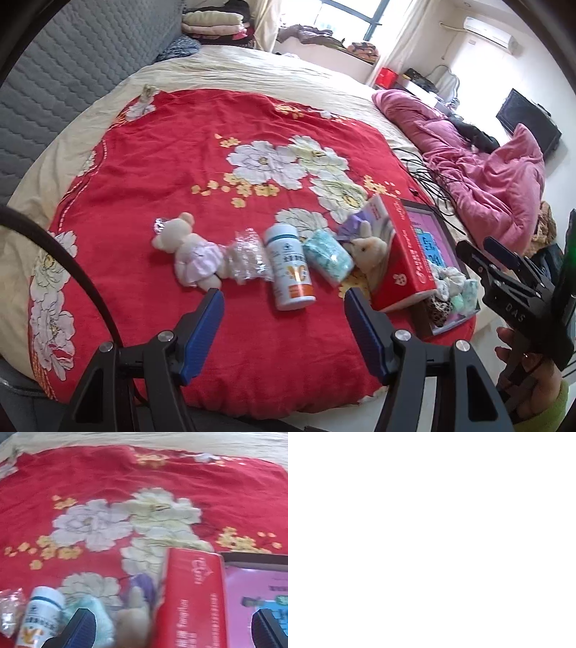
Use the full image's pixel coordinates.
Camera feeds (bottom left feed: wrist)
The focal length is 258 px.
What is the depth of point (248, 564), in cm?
39.5
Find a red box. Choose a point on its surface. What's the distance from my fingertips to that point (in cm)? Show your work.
Where the fingertips would meet: at (178, 615), depth ≈ 12.9 cm
Red box: at (193, 634), depth ≈ 22.7 cm
Ahead = object depth - fingertip depth = 22.7 - 12.9 = 9.8 cm
Right of the fingertips ≈ 1.5 cm
Down from the fingertips ≈ 4.6 cm
Straight-line distance = √(ahead² + right² + down²) = √(9.8² + 1.5² + 4.6²) = 10.9 cm
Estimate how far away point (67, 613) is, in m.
0.29
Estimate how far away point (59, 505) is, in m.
0.51
